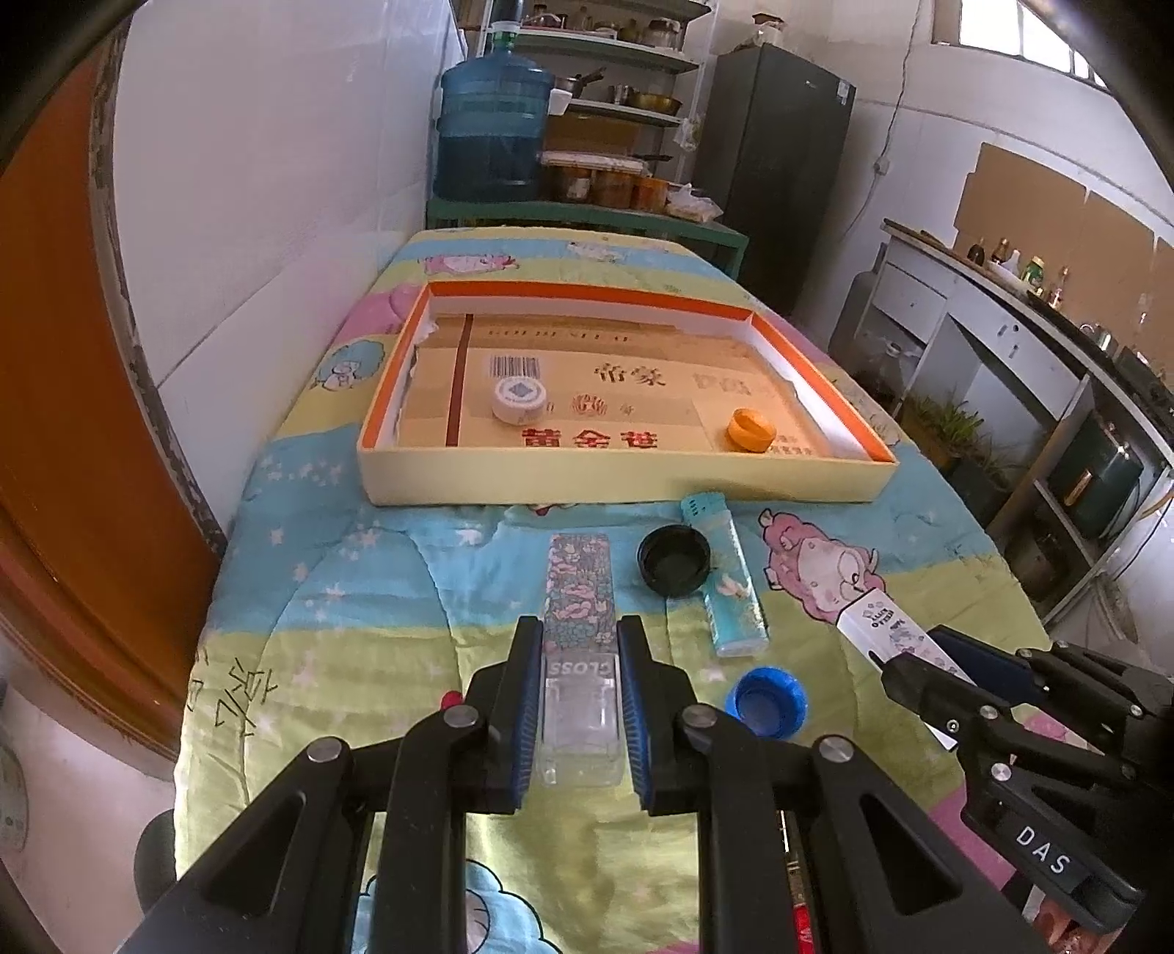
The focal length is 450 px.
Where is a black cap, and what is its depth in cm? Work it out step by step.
Position in the image: (674, 561)
Endpoints: (672, 525), (677, 598)
Size in pixels = √((677 − 672)² + (598 − 525)²) = 73 px
True size ≈ 3.1 cm
Depth = focal length × true size / size in pixels = 450 × 3.1 / 73 = 19.1 cm
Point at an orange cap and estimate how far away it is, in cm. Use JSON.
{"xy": [749, 430], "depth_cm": 27.2}
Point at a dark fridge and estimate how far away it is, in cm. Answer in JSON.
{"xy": [777, 161], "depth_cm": 144.3}
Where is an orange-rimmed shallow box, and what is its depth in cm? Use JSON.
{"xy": [624, 481], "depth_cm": 20.3}
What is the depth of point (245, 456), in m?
0.198
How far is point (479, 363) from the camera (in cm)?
27.5
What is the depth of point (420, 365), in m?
0.265
